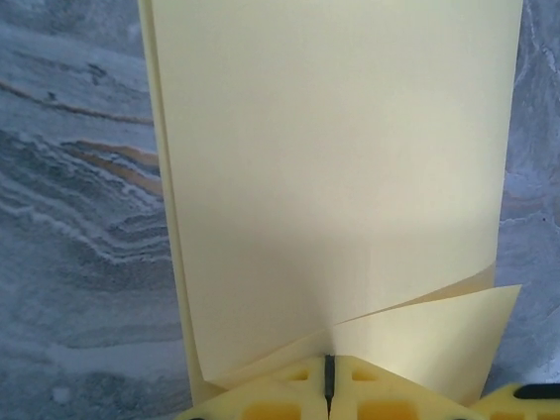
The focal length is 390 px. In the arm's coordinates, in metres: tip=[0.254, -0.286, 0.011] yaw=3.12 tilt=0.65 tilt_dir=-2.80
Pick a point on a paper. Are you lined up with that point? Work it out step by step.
Paper: at (333, 128)
Going straight down, the gripper lands at: (323, 376)
Offset right in the picture ~ 0.001 m
Offset up in the picture ~ 0.058 m
Picture right, in the arm's axes = (cos(yaw), sin(yaw)) = (cos(3.12), sin(3.12)) = (-1.000, 0.022)
Picture up, in the arm's axes = (-sin(yaw), cos(yaw)) = (-0.022, -1.000)
Move = offset right * picture right + offset up * picture up = 0.001 * (-1.000, 0.022) + 0.058 * (-0.022, -1.000) = (-0.002, -0.058) m
New position = tip + move = (0.254, -0.286) + (-0.002, -0.058) = (0.252, -0.344) m
Distance to move = sqrt((-0.002)**2 + (-0.058)**2) = 0.058 m
Lined up (within 0.02 m)? 0.058 >= 0.02, so no
